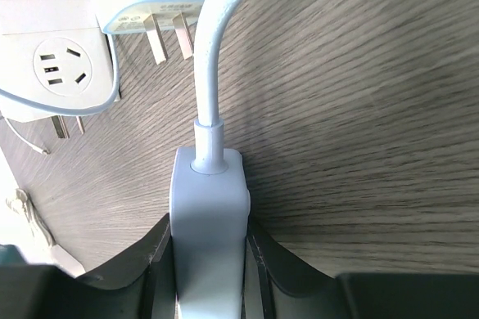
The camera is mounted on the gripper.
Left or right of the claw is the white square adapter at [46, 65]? Easy: left.
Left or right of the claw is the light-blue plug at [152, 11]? Easy: left.
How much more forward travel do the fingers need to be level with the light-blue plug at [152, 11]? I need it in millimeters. The light-blue plug at [152, 11]: 26 millimeters.
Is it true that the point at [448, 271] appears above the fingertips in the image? No.
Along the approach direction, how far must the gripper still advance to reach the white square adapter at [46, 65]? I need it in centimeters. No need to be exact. 7 centimeters from the fingertips.
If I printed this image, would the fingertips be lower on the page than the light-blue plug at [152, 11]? Yes.
